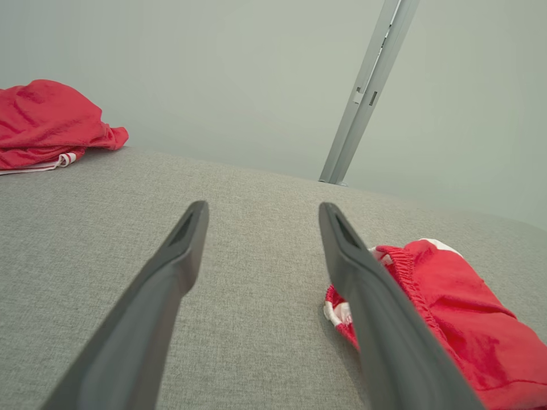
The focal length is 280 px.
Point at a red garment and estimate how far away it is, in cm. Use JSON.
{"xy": [32, 124], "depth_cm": 32.9}
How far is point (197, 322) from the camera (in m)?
0.208
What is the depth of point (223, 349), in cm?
19.6
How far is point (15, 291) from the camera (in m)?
0.199
